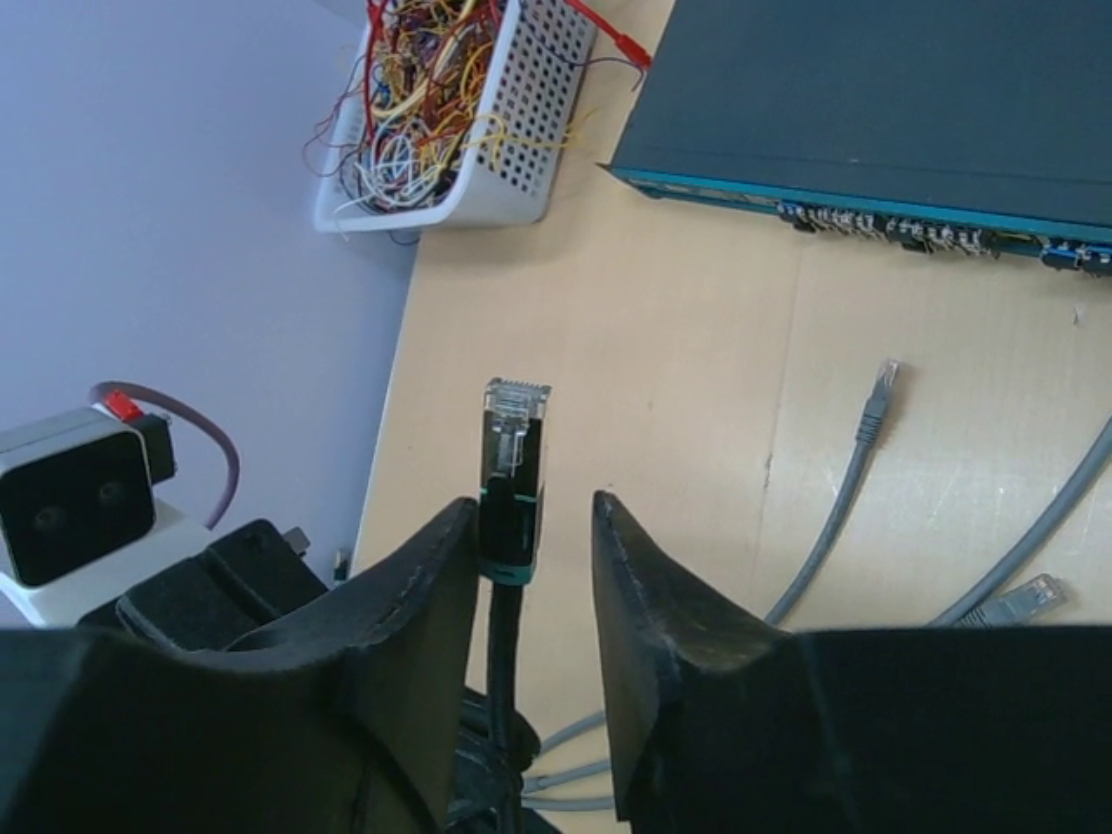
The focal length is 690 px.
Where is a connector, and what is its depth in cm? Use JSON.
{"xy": [878, 400], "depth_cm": 33.0}
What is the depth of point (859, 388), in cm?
35.2
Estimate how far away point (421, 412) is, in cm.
71.2
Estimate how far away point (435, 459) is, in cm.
67.0
